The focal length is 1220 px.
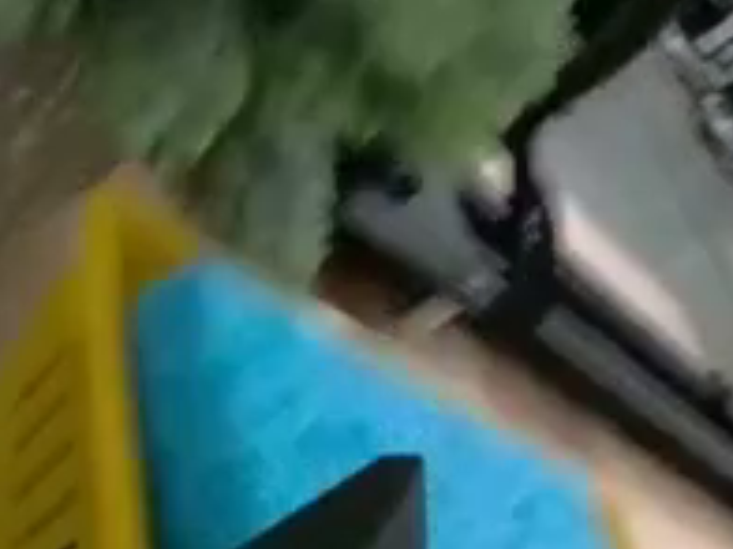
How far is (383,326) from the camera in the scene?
1.179 ft

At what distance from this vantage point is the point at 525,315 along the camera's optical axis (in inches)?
15.20

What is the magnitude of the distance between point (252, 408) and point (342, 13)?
0.053 metres

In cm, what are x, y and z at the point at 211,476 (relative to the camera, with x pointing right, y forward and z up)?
(-1.6, 13.7, -2.2)

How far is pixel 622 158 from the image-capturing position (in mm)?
4864

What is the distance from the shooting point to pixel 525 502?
0.627 ft

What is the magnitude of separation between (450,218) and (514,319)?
0.038 m

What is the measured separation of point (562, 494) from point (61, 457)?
0.093 metres

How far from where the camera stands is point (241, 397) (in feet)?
0.471

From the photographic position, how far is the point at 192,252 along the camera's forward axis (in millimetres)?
169

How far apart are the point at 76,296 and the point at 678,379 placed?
0.447 meters

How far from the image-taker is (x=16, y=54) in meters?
0.160

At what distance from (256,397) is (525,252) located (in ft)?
0.835

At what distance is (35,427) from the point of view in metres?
0.153

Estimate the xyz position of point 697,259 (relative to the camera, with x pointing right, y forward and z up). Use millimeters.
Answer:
(1290, 4615, 58)

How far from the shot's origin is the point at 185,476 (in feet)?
0.453

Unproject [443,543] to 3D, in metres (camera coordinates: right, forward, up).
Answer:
(0.011, 0.164, -0.036)

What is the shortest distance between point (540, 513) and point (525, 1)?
8.0cm
